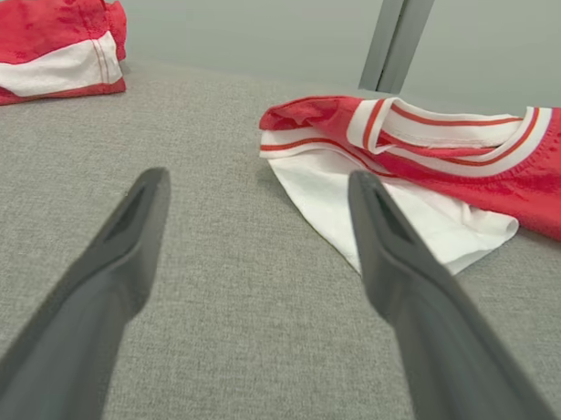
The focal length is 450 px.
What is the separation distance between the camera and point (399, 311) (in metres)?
0.082

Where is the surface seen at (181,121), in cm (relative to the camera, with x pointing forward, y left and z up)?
(32.9, 7.5, 6.8)

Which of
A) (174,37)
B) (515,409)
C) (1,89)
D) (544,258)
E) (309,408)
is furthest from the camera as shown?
(174,37)

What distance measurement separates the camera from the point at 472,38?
2.334 feet

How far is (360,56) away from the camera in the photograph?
2.374 feet

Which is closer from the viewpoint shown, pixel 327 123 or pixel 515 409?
pixel 515 409

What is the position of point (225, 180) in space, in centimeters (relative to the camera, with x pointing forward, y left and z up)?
(28.3, 3.5, 1.9)

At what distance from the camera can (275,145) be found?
0.883 ft

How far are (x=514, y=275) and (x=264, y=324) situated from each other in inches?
5.88

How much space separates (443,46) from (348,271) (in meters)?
0.607

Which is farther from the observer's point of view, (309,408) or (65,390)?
(309,408)

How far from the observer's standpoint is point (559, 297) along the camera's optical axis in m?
0.257

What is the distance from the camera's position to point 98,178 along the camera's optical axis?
265mm

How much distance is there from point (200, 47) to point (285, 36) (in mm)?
143

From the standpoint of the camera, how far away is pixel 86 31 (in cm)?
32.2

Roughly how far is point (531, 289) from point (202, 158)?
20.8cm

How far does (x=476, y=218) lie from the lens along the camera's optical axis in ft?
0.933

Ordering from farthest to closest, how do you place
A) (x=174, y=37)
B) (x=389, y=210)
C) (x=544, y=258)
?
(x=174, y=37) > (x=544, y=258) > (x=389, y=210)

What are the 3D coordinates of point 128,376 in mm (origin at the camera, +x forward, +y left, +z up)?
(185, 63, -68)

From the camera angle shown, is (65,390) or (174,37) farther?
(174,37)

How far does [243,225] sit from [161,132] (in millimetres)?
108

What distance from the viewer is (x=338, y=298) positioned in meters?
0.231

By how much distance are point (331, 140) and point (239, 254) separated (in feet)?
0.291
